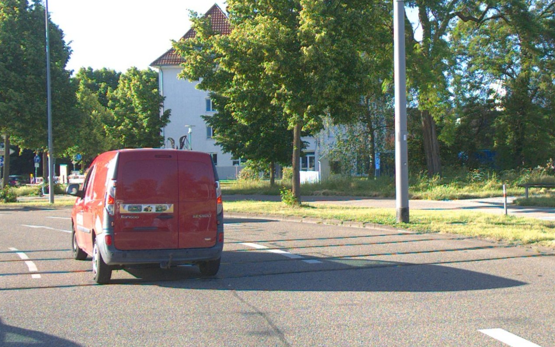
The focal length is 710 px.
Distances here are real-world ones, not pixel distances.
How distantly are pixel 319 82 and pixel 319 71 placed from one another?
1.21 feet

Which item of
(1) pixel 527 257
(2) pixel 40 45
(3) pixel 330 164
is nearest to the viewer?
(1) pixel 527 257

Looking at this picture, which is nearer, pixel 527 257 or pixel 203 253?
pixel 203 253

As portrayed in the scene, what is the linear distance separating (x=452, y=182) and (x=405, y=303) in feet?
78.4

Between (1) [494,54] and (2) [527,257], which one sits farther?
(1) [494,54]

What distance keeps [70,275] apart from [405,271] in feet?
16.1

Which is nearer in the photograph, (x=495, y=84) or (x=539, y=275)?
(x=539, y=275)

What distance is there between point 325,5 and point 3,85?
64.6ft

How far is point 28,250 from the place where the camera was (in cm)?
1415

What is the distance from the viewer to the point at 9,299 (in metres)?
8.70

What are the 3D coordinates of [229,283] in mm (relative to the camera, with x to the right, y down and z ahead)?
(-641, 1409, 9682)

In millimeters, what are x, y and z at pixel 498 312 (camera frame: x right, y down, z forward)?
(2297, 1382, 7272)

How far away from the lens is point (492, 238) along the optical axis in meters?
14.7

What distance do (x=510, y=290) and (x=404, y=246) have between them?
496cm

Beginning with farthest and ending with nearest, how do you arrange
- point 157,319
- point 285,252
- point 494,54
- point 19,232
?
point 494,54, point 19,232, point 285,252, point 157,319

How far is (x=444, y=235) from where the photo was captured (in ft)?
51.0

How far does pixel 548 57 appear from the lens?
122ft

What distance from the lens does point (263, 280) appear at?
387 inches

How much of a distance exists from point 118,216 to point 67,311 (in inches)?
61.6

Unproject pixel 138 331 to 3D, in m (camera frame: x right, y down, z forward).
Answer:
(-1.32, 1.43, 6.85)

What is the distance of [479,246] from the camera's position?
13585 millimetres

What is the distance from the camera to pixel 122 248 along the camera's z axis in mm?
9152

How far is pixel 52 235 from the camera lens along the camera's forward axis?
56.6 feet
